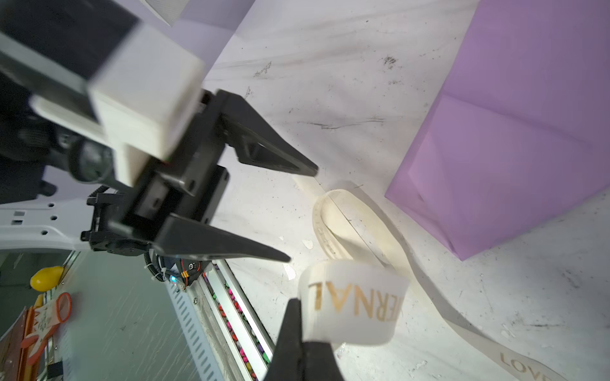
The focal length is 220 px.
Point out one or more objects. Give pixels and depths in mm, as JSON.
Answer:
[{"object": "ribbon", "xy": [352, 308], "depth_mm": 76}]

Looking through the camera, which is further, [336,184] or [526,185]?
[336,184]

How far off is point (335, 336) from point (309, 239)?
0.794ft

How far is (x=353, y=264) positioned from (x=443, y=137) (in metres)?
0.189

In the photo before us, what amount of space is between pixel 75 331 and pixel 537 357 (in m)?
0.855

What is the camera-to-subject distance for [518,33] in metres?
0.221

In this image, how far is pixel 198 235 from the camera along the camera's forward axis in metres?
0.126

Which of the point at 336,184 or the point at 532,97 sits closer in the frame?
the point at 532,97

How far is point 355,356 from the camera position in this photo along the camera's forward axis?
0.256 meters

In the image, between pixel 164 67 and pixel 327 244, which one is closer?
pixel 164 67

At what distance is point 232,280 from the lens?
0.357 m

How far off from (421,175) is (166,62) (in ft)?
0.716

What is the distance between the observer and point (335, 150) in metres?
0.327

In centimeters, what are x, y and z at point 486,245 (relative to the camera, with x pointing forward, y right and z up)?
(21.4, 17.4, -4.9)

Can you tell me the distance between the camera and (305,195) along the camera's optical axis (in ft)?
1.090

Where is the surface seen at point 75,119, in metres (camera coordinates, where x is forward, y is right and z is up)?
(0.073, -0.080, 0.023)

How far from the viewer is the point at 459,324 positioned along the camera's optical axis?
0.731 feet

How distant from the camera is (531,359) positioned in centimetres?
19.7
